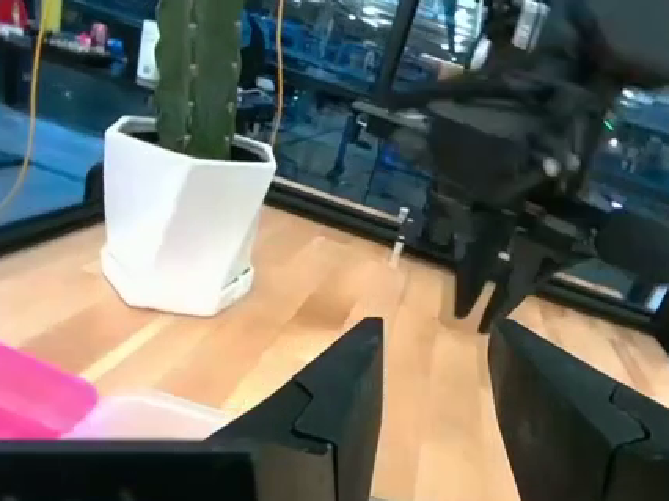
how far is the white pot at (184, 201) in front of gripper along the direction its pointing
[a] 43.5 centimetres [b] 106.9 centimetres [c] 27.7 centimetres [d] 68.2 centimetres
[c]
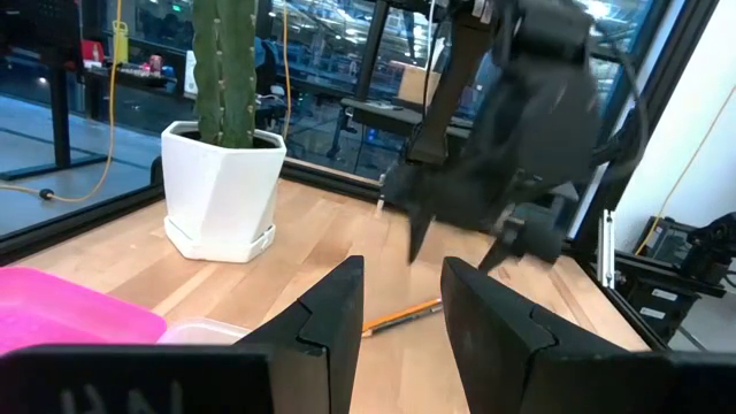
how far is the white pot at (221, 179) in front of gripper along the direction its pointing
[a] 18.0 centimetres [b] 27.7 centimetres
[b]
